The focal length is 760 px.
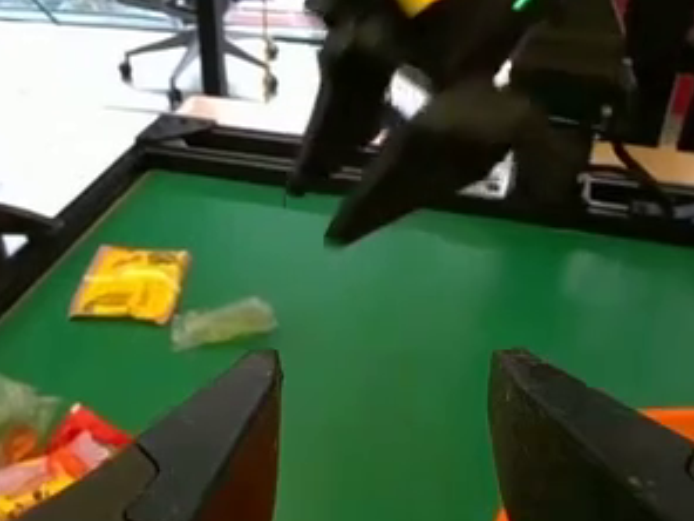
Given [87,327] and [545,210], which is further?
[545,210]

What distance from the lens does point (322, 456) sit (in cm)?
42.5

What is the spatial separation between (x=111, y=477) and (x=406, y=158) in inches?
10.48

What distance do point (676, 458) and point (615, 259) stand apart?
1.787 ft

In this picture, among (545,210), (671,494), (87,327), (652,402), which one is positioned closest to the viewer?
(671,494)

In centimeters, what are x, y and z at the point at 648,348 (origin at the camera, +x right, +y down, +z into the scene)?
(19.4, 5.7, 50.7)

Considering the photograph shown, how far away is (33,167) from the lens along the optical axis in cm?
250.0

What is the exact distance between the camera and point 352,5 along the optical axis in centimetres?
35.8

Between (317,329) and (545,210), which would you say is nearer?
(317,329)

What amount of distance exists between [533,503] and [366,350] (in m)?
0.410

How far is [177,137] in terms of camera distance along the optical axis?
0.721 m

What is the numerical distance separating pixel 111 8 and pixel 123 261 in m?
3.316

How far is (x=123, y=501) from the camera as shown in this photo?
62 millimetres

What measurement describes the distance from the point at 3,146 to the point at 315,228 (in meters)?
2.370

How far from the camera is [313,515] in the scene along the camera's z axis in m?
0.392

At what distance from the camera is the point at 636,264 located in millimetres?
588

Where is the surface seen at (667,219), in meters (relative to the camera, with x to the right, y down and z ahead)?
(0.246, -0.032, 0.604)

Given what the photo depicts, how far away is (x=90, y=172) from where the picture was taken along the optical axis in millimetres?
2476

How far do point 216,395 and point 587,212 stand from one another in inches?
22.65

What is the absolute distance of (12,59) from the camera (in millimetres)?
3277

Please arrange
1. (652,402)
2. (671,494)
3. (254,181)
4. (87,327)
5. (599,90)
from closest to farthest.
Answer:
(671,494) < (652,402) < (87,327) < (599,90) < (254,181)

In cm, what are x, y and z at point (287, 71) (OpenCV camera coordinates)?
(-25.1, -77.5, 310.1)
